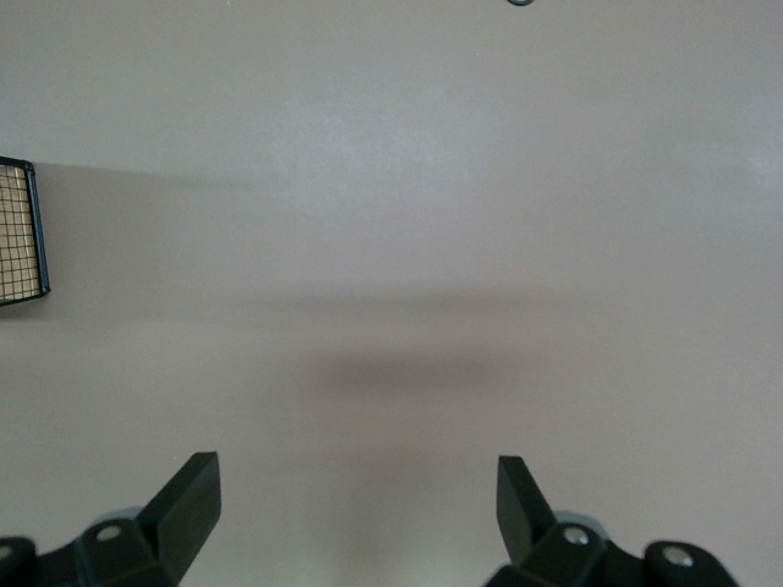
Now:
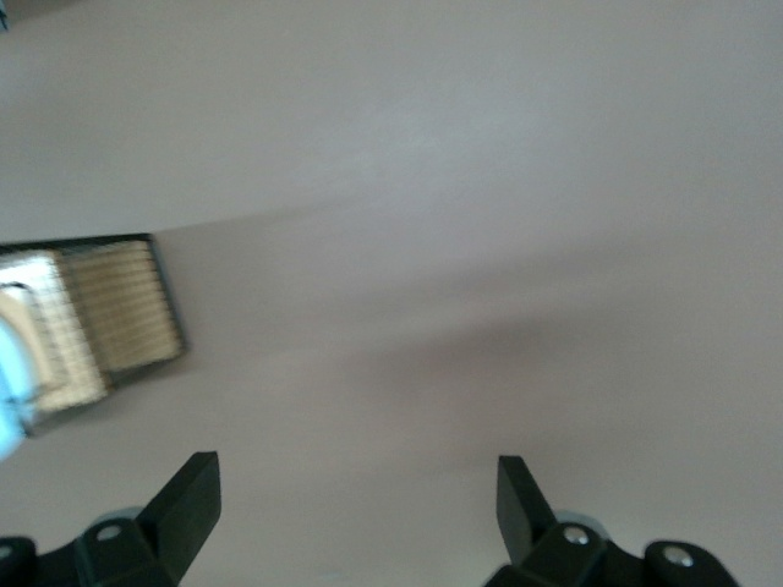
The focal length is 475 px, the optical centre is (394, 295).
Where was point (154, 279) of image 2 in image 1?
[24, 211]
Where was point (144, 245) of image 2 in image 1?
[21, 173]
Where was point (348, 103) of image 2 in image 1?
[273, 89]
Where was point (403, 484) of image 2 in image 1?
[246, 475]
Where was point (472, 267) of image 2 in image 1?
[359, 277]
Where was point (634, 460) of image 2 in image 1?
[468, 487]
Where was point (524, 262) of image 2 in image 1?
[407, 284]
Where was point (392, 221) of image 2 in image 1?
[291, 215]
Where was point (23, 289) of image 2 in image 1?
out of view
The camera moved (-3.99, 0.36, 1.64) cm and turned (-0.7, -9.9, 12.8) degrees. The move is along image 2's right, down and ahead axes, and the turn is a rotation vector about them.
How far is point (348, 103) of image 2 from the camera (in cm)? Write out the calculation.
Match in image 1: (273, 89)
Lens distortion: small
Without the rotation = (273, 89) rotated by (0.7, 9.9, -12.8) degrees = (315, 112)
Parallax in x = 315 - 348 = -33 px
Pixels from centre = 315 - 394 = -79 px
Depth = (focal length * move right - pixels from centre * move ahead) / parallax = (475 * (-3.99) - (-79) * 1.64) / (-33) = (-1895.25 - (-129.56)) / (-33) = -1765.69 / (-33) = 53.5 cm
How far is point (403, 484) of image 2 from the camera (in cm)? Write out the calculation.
Match in image 1: (246, 475)
Lens distortion: small
Without the rotation = (246, 475) rotated by (0.7, 9.9, -12.8) degrees = (373, 481)
Parallax in x = 373 - 403 = -30 px
Pixels from centre = 373 - 394 = -21 px
Depth = (focal length * move right - pixels from centre * move ahead) / parallax = (475 * (-3.99) - (-21) * 1.64) / (-30) = (-1895.25 - (-34.44)) / (-30) = -1860.81 / (-30) = 62.0 cm
